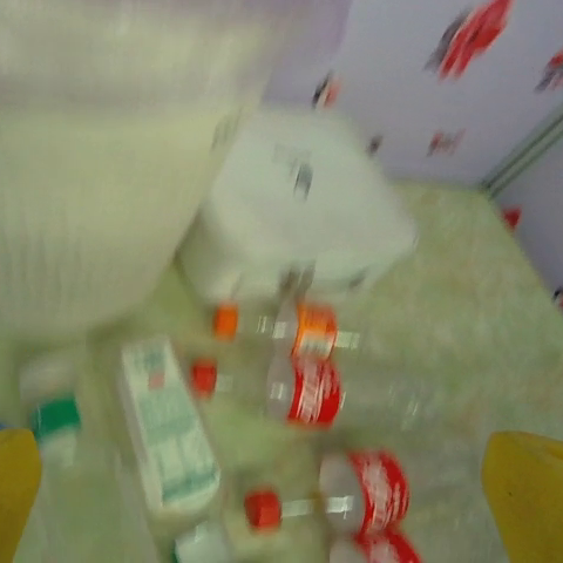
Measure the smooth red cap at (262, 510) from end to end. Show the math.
Real span ~ 2.6 cm
Opposite edges: (247, 513), (280, 507)
Span in the image = sqrt((280 - 247)**2 + (513 - 507)**2) = 34 px
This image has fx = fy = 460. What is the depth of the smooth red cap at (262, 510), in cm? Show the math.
Depth = focal length * real span / span in the image = 460 * 2.6 / 34 = 35.2 cm
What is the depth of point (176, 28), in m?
0.168
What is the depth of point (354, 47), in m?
0.567
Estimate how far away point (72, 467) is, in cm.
32.2
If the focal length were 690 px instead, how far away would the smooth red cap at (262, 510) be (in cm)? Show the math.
Depth = focal length * real span / span in the image = 690 * 2.6 / 34 = 52.8 cm
